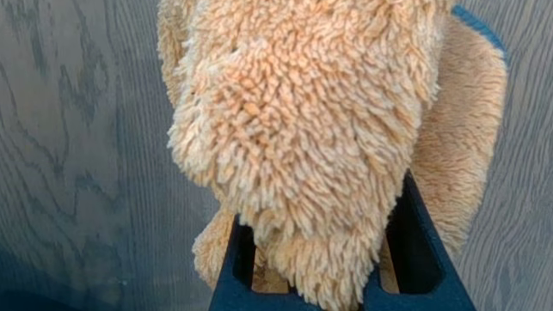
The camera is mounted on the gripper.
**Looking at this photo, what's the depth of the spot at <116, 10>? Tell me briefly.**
0.414 m, roughly.

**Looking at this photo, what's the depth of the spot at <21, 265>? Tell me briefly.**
0.526 m, roughly.

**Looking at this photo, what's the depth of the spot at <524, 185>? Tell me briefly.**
0.484 m, roughly.

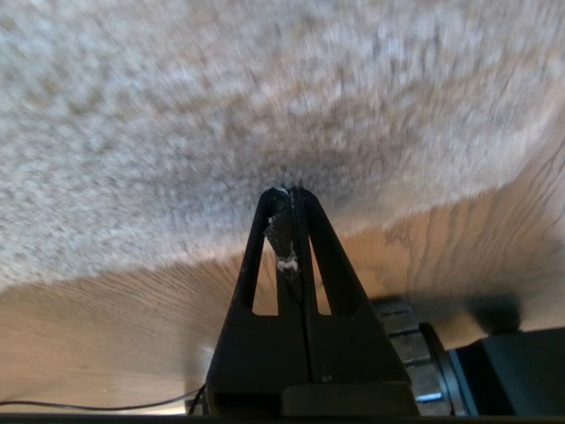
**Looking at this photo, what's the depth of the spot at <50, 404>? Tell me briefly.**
0.611 m, roughly.

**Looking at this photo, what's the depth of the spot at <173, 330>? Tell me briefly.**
0.352 m, roughly.

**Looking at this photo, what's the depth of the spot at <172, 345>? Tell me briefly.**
0.401 m, roughly.

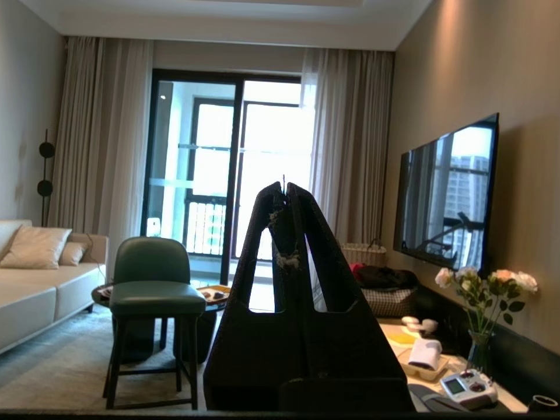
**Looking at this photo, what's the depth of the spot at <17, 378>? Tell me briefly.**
1.945 m, roughly.

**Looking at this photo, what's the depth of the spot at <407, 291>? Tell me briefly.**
2.545 m, roughly.

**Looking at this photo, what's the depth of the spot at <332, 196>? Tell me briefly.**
3.973 m, roughly.

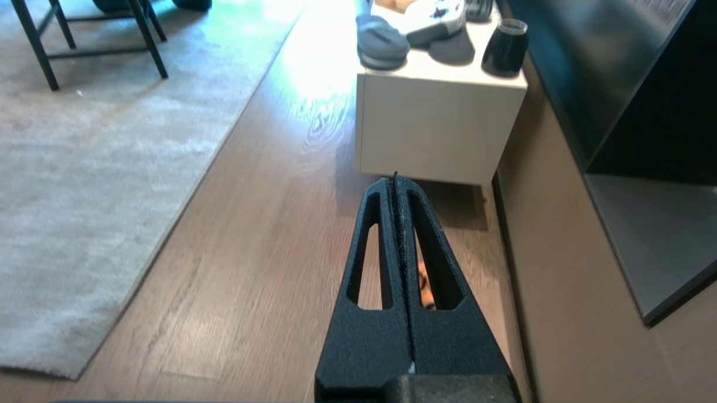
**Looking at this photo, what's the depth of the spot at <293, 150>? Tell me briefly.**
1.290 m, roughly.

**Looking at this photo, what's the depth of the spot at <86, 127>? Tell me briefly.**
1.323 m, roughly.

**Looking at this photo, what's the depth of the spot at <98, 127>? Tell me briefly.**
1.321 m, roughly.

